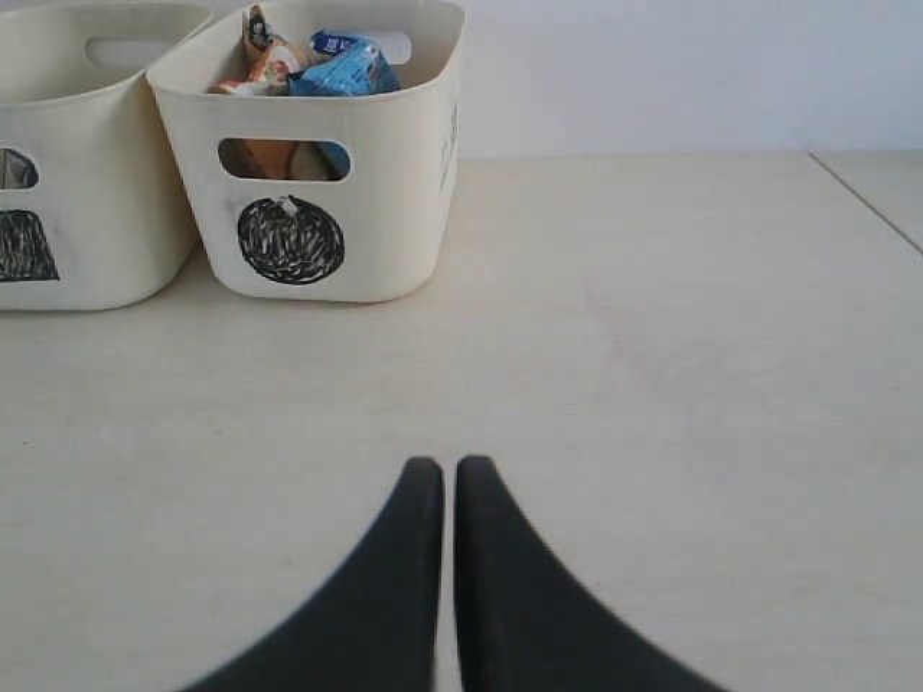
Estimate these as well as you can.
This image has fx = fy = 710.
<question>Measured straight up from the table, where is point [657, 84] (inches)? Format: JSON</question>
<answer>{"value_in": 2.7}</answer>
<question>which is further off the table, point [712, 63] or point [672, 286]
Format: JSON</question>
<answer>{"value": "point [712, 63]"}</answer>
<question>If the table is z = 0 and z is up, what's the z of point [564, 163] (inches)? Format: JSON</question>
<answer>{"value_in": 0.0}</answer>
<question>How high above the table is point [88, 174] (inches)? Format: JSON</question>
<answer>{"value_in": 3.9}</answer>
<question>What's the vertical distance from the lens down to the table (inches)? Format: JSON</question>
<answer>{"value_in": 10.6}</answer>
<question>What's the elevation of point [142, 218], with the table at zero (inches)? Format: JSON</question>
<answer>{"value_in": 2.4}</answer>
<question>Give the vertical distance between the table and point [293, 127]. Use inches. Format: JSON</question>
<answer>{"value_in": 5.1}</answer>
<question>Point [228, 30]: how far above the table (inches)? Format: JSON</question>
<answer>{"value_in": 5.5}</answer>
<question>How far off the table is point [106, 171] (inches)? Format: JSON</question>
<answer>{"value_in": 3.9}</answer>
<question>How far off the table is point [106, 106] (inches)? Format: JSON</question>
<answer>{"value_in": 5.4}</answer>
